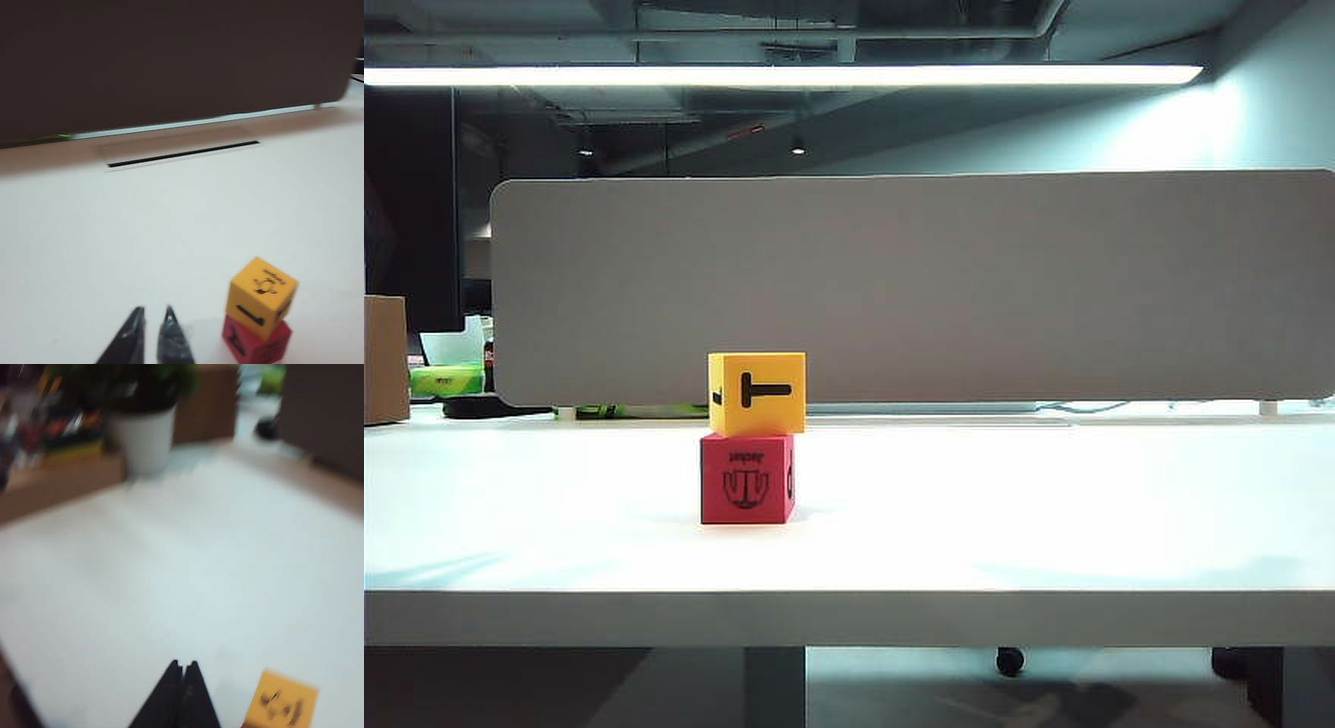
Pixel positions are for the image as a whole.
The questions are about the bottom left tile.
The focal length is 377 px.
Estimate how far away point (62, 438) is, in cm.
69.9
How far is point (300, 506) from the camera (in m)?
0.725
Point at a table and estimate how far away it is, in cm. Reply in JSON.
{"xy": [200, 582], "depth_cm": 55.4}
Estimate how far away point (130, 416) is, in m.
0.757
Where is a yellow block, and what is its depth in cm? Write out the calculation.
Location: (282, 704)
Endpoints: (253, 698), (312, 715)
Apparent size = √((312 - 253)² + (715 - 698)²) = 61 px
Real size ≈ 4.7 cm
Distance = focal length · real size / apparent size = 377 · 4.7 / 61 = 29.0 cm
